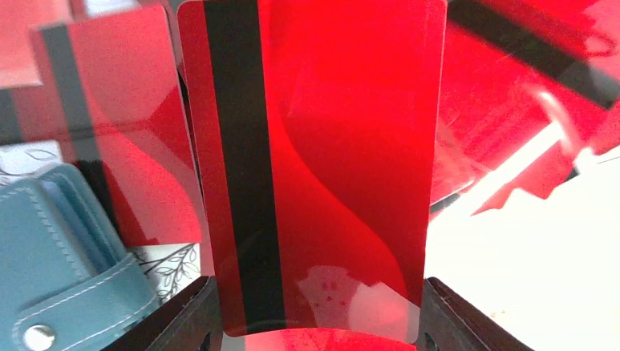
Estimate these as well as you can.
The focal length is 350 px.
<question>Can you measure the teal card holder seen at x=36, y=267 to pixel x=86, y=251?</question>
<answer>0.7 inches.</answer>
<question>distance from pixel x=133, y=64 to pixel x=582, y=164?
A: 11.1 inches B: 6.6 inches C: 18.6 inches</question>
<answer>B</answer>
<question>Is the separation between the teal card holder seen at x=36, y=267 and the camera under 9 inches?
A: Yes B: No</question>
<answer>A</answer>
